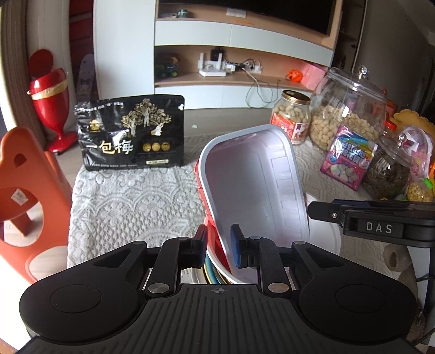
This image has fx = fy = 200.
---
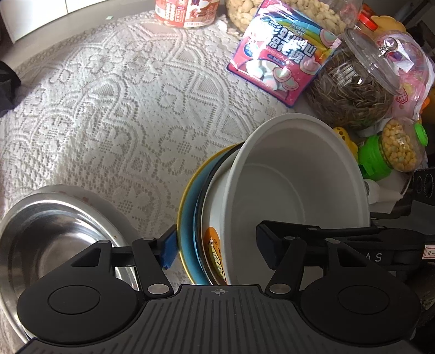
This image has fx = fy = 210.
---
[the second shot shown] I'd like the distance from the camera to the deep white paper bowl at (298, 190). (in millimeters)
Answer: About 175 millimetres.
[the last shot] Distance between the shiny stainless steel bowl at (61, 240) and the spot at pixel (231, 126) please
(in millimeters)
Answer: Roughly 246 millimetres in a straight line.
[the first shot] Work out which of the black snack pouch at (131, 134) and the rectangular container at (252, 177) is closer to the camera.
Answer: The rectangular container is nearer the lens.
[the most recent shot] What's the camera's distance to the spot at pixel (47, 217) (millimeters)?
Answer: About 144 millimetres from the camera.
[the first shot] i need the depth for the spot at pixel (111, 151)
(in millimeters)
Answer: It's 382 millimetres away.
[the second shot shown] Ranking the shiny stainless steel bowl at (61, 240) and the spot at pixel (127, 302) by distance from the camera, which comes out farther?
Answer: The shiny stainless steel bowl at (61, 240), by depth.
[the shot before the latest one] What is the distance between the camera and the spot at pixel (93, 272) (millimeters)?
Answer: About 61 millimetres from the camera.
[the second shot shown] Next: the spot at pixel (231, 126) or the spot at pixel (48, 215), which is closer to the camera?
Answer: The spot at pixel (48, 215) is the nearer one.
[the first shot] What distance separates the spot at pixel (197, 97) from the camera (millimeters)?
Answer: It's 1592 millimetres away.
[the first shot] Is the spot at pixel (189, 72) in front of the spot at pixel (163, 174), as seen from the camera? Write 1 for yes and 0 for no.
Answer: 0
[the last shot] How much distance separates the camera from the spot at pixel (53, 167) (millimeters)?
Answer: Approximately 188 millimetres.
